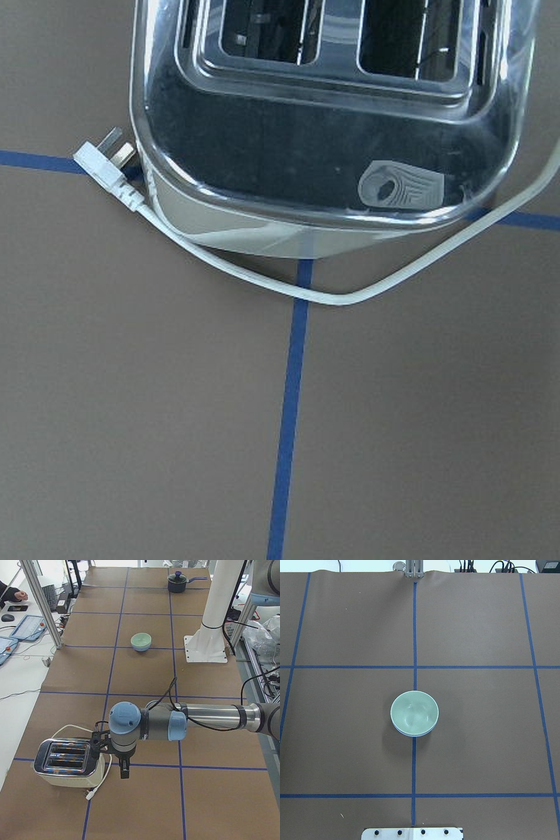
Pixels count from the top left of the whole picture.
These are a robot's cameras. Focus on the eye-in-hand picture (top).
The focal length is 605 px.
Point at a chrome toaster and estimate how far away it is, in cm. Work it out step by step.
Position in the image: (326, 79)
Edges: (132, 112), (523, 112)
Span in the image = 523 - 132 = 391 px
Actual span ≈ 14.4 cm
Distance from the camera = focal length * actual span / span in the image = 605 * 14.4 / 391 = 22.3 cm
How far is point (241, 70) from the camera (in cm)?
21.9
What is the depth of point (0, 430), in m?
0.390
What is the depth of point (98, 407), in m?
0.393
